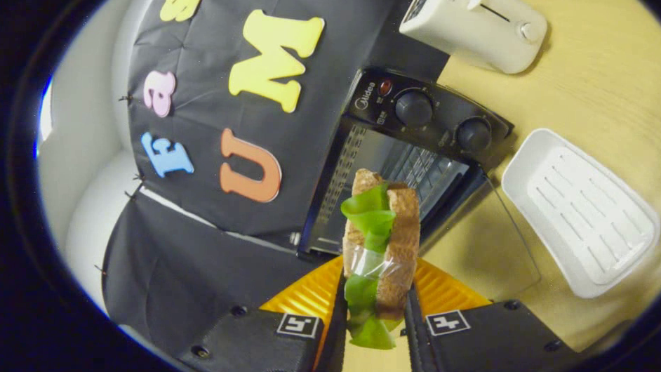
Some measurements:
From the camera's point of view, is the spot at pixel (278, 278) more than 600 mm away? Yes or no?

yes

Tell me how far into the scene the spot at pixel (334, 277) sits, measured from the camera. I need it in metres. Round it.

About 0.11 m.

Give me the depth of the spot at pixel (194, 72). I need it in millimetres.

Around 656 mm.

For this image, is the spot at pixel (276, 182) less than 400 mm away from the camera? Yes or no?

no

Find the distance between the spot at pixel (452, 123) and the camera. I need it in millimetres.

175 mm or so.

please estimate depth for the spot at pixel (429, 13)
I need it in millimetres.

About 158 mm from the camera.

